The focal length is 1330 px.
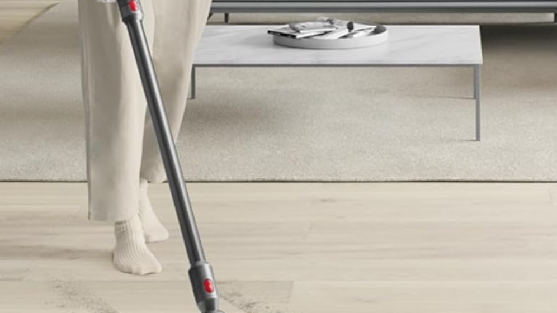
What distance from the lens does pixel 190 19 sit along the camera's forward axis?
8.62ft

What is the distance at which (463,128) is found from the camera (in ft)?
12.6

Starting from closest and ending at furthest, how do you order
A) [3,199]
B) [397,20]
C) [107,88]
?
1. [107,88]
2. [3,199]
3. [397,20]

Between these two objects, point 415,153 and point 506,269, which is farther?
point 415,153

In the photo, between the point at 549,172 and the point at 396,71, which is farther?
the point at 396,71

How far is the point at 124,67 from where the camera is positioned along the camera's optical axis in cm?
257

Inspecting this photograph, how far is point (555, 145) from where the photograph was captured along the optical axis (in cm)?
364

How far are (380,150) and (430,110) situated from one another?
0.49 meters

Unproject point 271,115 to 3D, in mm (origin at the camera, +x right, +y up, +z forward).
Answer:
(-21, 123, 4029)

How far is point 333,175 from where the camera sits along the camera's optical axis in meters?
3.40

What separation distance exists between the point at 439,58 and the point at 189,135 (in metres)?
0.74

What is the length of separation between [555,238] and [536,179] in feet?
1.53

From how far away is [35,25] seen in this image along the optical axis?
5.67 m

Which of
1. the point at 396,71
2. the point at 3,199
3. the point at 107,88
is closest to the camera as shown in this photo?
the point at 107,88

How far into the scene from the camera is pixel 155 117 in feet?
7.35

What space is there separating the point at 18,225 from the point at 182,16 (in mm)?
737

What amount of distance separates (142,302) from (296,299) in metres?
0.29

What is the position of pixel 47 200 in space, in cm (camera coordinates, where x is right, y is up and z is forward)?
(-56, -11, 324)

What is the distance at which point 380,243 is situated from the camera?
2.87 metres

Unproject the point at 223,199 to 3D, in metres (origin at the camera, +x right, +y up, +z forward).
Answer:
(-0.13, -0.10, 3.22)

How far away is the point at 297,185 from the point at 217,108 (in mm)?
864

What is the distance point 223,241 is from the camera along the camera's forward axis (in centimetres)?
291
